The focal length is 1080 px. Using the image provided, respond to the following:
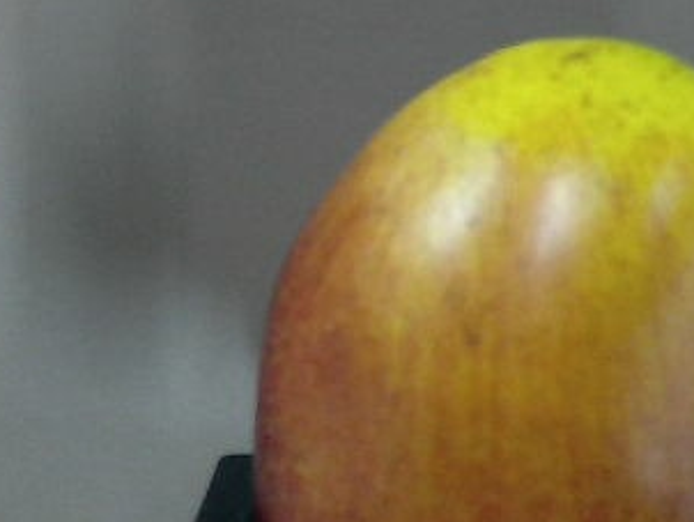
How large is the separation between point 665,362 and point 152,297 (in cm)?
11.1

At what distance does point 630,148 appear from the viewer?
117 mm

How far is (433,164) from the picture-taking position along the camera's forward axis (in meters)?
0.12

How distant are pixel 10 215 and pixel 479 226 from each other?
0.11 metres

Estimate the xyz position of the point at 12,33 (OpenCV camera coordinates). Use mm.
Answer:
(-59, -40, 188)

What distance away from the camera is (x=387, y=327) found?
0.12m

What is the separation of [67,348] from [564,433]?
0.12 meters

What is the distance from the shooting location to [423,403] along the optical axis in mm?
117

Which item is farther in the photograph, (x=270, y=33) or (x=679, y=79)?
(x=270, y=33)

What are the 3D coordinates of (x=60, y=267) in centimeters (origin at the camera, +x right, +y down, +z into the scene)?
(-5.2, 0.1, 20.1)

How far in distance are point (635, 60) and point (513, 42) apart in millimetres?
66

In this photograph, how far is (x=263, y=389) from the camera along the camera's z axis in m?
0.13

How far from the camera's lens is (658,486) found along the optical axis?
4.64 inches

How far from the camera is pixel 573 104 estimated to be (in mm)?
120

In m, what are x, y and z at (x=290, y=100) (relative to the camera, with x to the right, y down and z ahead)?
(-0.010, -0.029, 0.193)

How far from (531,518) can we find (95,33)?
118 millimetres

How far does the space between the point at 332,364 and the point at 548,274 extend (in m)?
0.03

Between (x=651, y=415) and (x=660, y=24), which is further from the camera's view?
(x=660, y=24)

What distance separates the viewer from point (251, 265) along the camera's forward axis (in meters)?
0.20

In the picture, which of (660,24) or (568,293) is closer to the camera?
(568,293)

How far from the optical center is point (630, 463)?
0.12 m
